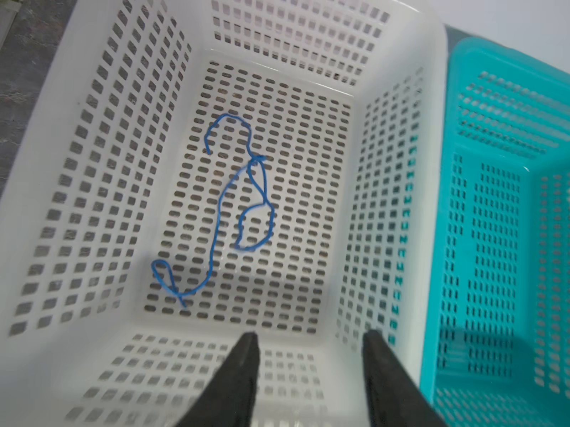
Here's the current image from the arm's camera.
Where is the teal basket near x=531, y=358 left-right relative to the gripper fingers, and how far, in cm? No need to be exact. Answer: Right by 28 centimeters.
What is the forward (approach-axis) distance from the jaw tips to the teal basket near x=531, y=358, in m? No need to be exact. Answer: 0.12 meters.
